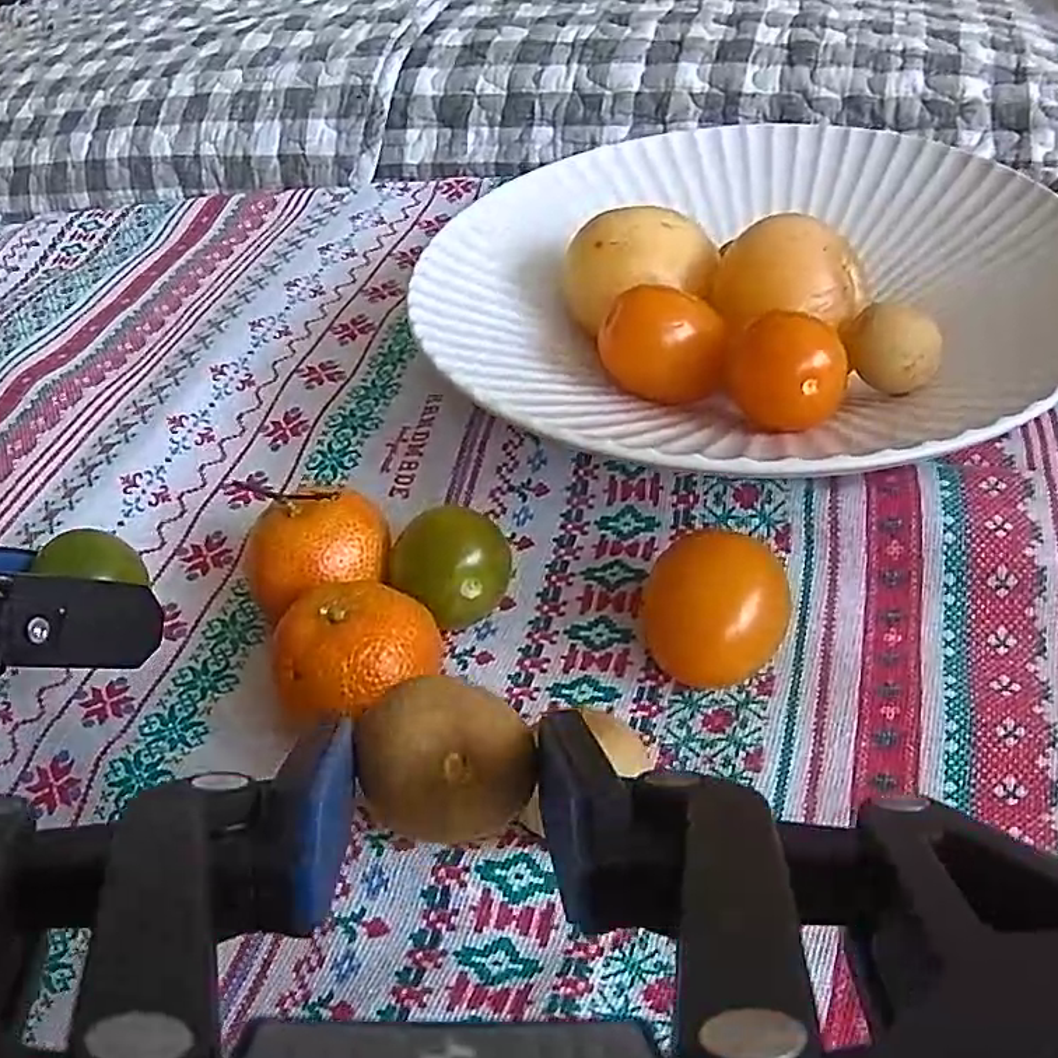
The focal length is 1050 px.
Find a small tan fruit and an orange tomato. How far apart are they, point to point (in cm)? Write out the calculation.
Small tan fruit: at (897, 346), depth ≈ 24.9 cm
Orange tomato: at (715, 605), depth ≈ 21.4 cm
Difference across the image ≈ 8.6 cm
Depth difference = 24.9 - 21.4 = 3.5 cm
Distance = √(difference across the image² + depth difference²) = √(8.6² + 3.5²) = 9.3 cm
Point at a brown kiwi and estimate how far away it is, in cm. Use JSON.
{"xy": [447, 756], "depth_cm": 13.6}
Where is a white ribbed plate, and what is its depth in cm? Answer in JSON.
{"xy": [985, 217], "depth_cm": 30.1}
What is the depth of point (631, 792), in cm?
10.4
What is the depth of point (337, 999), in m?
0.18
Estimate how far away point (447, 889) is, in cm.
19.3
